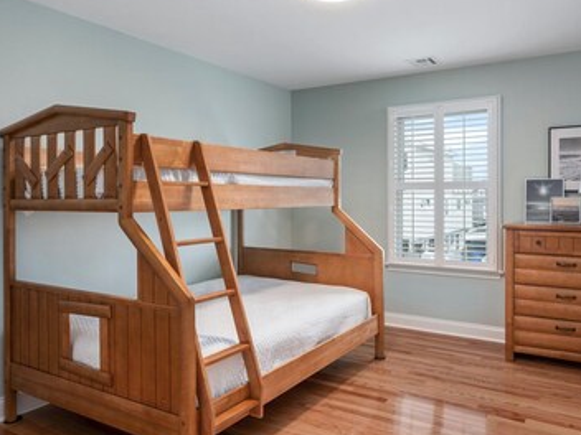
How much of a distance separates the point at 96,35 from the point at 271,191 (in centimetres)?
155

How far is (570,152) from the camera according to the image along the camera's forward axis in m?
3.56

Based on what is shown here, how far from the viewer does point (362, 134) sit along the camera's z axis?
4.57 meters

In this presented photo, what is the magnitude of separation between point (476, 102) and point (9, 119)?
3371 mm

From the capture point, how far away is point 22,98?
2.81 metres

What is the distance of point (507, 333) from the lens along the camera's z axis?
3474mm

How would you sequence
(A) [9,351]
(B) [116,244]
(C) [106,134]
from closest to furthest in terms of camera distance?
(C) [106,134] → (A) [9,351] → (B) [116,244]

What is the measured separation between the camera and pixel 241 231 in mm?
4283

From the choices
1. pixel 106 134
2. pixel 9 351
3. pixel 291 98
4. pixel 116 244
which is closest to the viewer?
pixel 106 134

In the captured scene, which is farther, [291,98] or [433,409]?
[291,98]

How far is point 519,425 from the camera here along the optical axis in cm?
252

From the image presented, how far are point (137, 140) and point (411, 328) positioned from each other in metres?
3.12

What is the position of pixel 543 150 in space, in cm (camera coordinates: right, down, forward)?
(204, -54, 367)

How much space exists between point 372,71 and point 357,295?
80.7 inches

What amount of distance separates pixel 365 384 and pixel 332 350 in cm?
37

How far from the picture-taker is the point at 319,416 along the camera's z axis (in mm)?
2733

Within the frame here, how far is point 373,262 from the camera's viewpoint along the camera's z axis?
11.7 feet

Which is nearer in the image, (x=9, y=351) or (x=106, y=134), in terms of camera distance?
(x=106, y=134)

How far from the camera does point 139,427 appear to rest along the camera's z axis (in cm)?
216

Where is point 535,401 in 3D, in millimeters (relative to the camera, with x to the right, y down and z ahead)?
(1468, 1094, 2807)

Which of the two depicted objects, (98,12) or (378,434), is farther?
(98,12)

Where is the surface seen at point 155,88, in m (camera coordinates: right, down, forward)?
(-0.98, -0.96, 3.58)

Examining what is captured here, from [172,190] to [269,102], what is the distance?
264cm
